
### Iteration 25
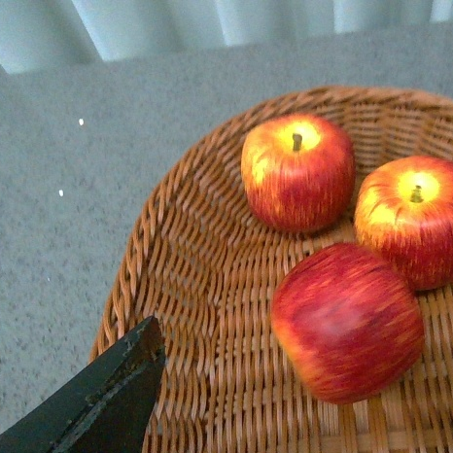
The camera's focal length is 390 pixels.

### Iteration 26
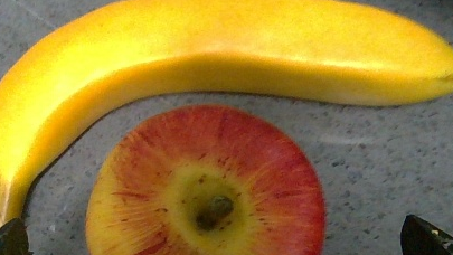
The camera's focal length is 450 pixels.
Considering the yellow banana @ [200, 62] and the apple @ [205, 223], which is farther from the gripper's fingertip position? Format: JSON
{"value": "yellow banana"}
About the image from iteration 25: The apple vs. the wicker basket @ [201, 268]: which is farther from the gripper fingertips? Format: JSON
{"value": "wicker basket"}
